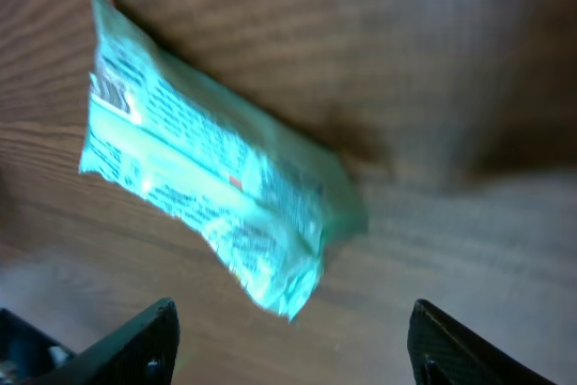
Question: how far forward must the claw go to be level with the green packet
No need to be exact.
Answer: Approx. 4 cm

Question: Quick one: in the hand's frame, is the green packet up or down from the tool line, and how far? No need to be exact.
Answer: 4 cm up

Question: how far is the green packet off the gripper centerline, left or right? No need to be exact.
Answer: 4 cm to the left

